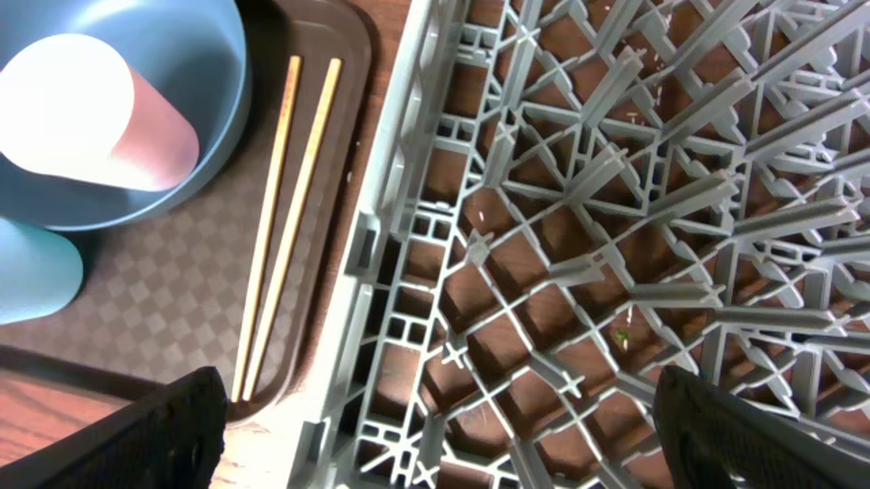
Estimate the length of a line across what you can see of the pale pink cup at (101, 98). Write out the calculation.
True span: about 7.3 cm
Edge pixels: (87, 181), (111, 47)
Span in pixels = sqrt((111 - 87)^2 + (181 - 47)^2) = 136 px
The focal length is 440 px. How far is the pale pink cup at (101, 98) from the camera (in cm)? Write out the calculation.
Distance from the camera = focal length * true span / span in pixels = 440 * 7.3 / 136 = 23.6 cm
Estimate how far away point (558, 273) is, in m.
0.25
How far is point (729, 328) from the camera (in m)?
0.26
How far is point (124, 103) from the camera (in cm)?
22.4
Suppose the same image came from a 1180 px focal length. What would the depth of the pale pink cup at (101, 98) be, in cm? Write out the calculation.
Distance from the camera = focal length * true span / span in pixels = 1180 * 7.3 / 136 = 63.3 cm
